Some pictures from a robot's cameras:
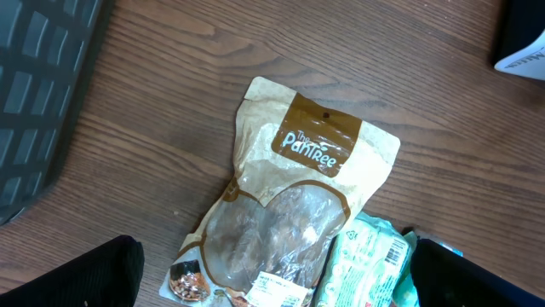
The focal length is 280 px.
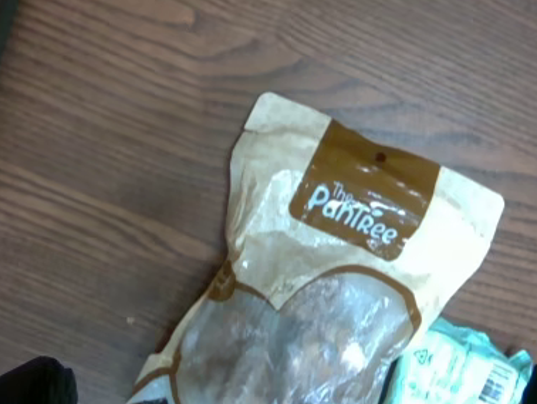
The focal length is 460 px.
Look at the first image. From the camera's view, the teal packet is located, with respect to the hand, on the right.
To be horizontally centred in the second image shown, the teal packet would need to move left.
